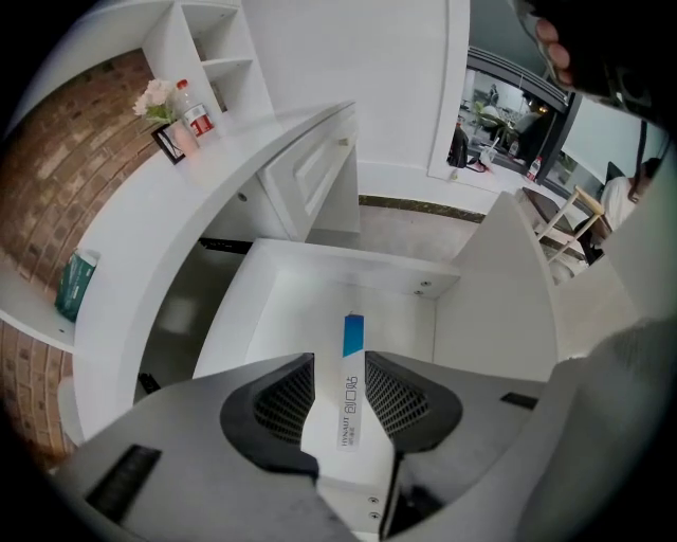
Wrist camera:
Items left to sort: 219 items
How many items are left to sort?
There are 219 items left to sort.
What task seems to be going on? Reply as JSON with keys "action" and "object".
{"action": "placing in or picking from a drawer", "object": "blue and white item"}
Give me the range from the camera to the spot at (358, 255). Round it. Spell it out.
Twenty centimetres
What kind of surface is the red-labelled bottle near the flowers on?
A curved white desktop
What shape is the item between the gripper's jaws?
It is a long, narrow rectangle.
